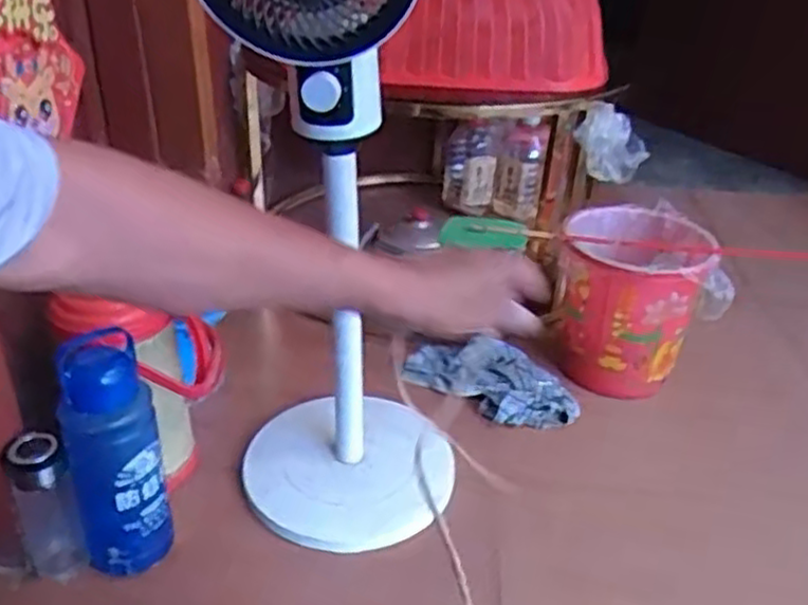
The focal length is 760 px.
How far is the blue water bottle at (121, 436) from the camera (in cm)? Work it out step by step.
Opposite edges: (91, 331), (138, 573)
Physical span: about 29.2 cm
Span in pixels = sqrt((138 - 91)^2 + (573 - 331)^2) = 247 px
Depth = focal length * physical span / span in pixels = 760 * 29.2 / 247 = 89.8 cm
